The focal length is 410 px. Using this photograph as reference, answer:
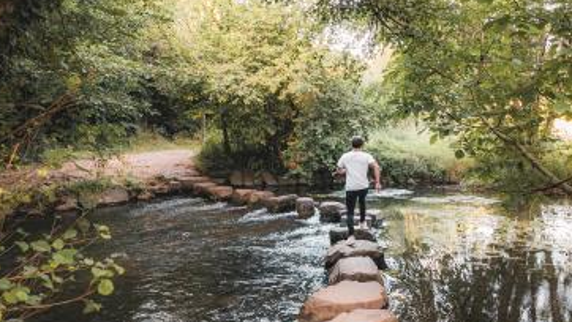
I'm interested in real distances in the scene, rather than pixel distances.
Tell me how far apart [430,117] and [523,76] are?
2.61 feet

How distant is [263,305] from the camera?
18.2ft

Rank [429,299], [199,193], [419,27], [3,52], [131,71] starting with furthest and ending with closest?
[199,193] → [131,71] → [429,299] → [419,27] → [3,52]

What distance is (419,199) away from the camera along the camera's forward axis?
12.2m

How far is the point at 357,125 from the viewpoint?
14180 millimetres

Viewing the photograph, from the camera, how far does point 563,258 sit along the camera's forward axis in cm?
641

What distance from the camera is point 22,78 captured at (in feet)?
9.68

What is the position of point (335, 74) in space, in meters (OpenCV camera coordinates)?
(1.69, -2.84, 13.02)

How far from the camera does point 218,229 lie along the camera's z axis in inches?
360

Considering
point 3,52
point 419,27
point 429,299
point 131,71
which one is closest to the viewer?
point 3,52

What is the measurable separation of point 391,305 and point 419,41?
3.36 m

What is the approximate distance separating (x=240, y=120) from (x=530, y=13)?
12.8 m

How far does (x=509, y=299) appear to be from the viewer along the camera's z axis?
5.19m

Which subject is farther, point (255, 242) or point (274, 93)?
point (274, 93)

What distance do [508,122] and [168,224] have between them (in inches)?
312

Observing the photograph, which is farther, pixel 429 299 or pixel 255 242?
pixel 255 242

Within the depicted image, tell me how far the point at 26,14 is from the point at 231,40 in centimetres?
1120

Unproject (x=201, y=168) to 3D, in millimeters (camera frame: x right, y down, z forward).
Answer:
(-3010, 197, 16114)

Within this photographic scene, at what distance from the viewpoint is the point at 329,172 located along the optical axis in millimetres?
14828

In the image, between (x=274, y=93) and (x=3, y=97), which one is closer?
(x=3, y=97)

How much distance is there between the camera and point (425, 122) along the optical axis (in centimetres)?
324

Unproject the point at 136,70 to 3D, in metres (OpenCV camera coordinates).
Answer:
(-3.47, -2.22, 10.33)

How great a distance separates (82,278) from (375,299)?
467 cm
